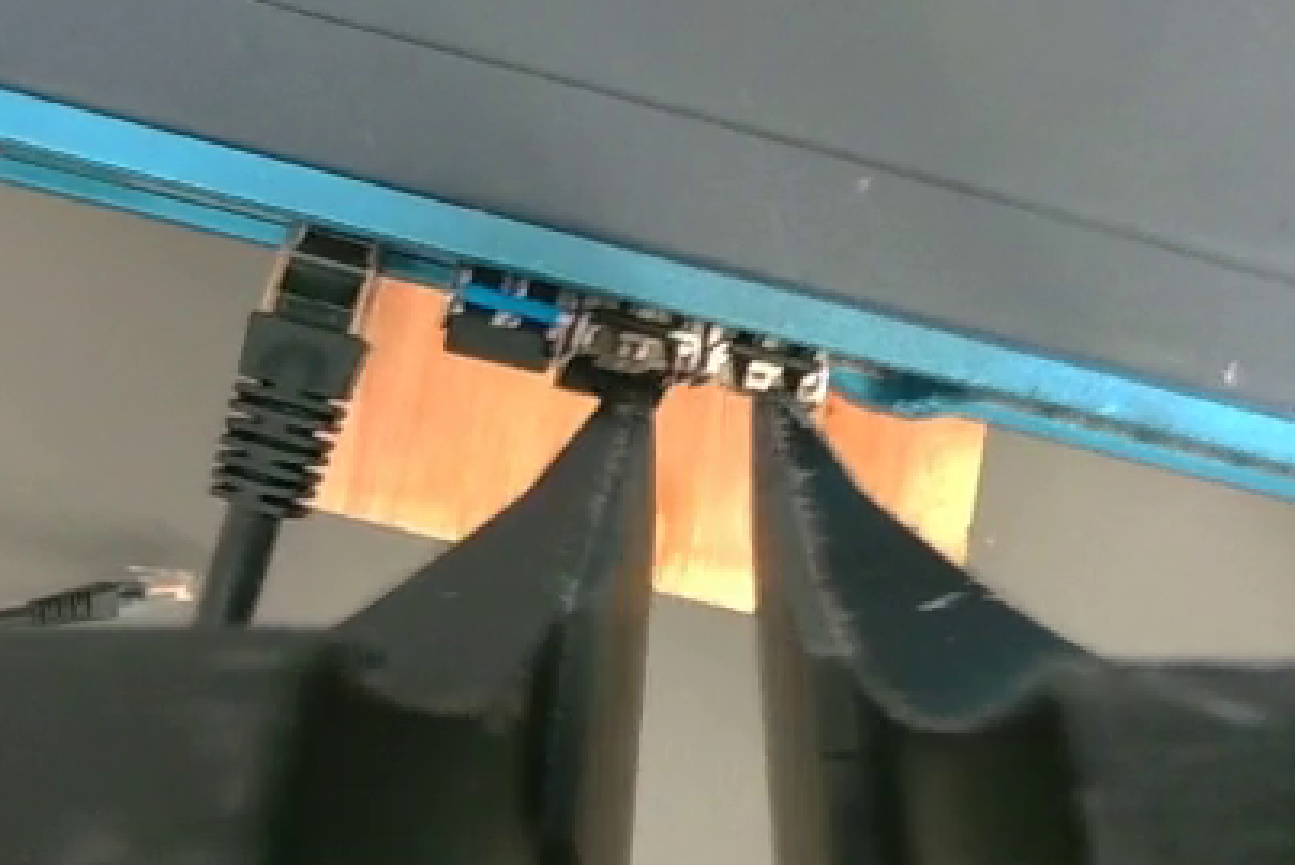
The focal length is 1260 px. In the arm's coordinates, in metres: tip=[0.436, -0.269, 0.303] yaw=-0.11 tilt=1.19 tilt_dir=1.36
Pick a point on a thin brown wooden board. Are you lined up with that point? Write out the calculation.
Thin brown wooden board: at (451, 435)
Spot straight below the gripper: (699, 420)
Gap right in the picture ≈ -0.026 m
Gap up in the picture ≈ 0.041 m
Picture right, in the arm's axes = (cos(yaw), sin(yaw)) = (cos(-0.11), sin(-0.11)) = (0.994, -0.110)
Picture up, in the arm's axes = (-sin(yaw), cos(yaw)) = (0.110, 0.994)
Move = gap right * picture right + gap up * picture up = -0.026 * (0.994, -0.110) + 0.041 * (0.110, 0.994) = (-0.021, 0.044) m
New position = tip + move = (0.436, -0.269) + (-0.021, 0.044) = (0.415, -0.225) m
Distance to move = sqrt((-0.021)^2 + 0.044^2) = 0.049 m
Lined up (within 0.02 m)? 0.049 >= 0.02, so no
